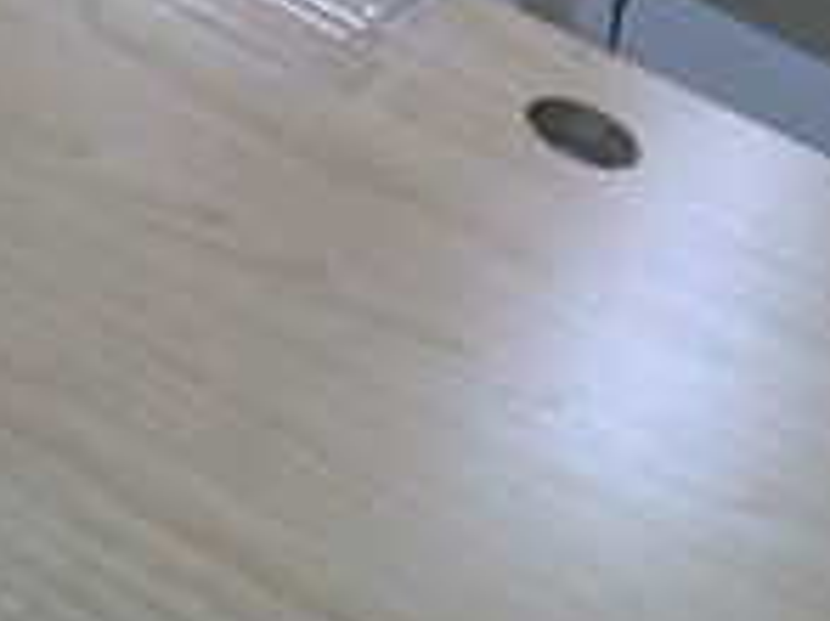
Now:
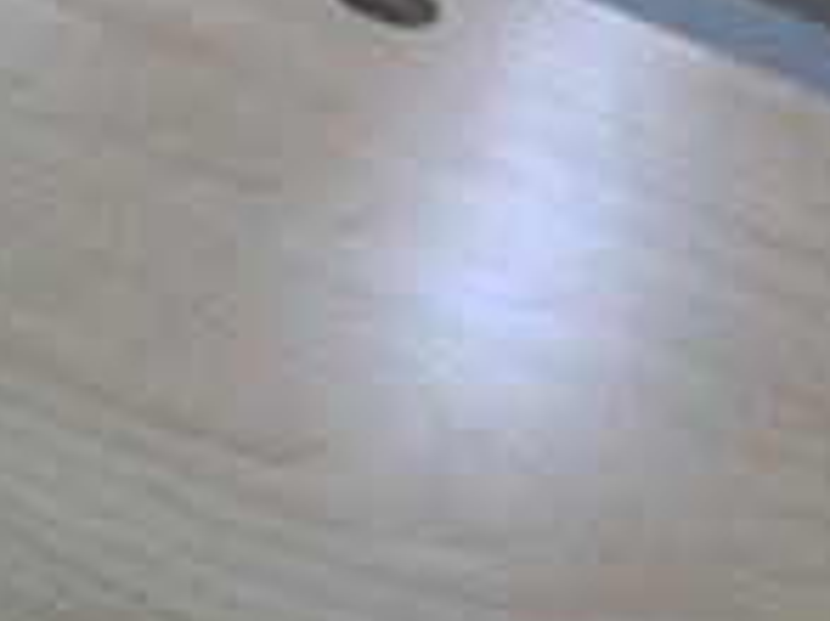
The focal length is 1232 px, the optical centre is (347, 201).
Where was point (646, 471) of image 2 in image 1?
out of view
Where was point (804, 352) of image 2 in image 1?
out of view
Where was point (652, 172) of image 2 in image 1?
out of view
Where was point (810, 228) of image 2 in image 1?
out of view
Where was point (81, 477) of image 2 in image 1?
out of view
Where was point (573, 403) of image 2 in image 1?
out of view
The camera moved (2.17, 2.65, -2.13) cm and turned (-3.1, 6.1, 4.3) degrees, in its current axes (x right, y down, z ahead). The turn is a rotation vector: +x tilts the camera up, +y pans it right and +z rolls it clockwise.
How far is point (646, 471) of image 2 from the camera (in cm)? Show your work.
Same point in image 1: out of view, so can't triangulate
Estimated depth ≈ 33.4 cm
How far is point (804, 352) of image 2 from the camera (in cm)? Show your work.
Same point in image 1: out of view, so can't triangulate
Estimated depth ≈ 39.8 cm
